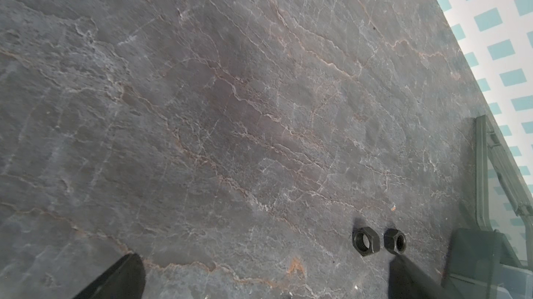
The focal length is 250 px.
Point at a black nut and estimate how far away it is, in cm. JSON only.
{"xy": [365, 236], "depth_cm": 23.3}
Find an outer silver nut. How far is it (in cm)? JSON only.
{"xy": [394, 236], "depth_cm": 24.6}
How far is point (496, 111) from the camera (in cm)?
50.7
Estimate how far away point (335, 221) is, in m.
0.221
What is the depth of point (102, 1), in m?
0.145
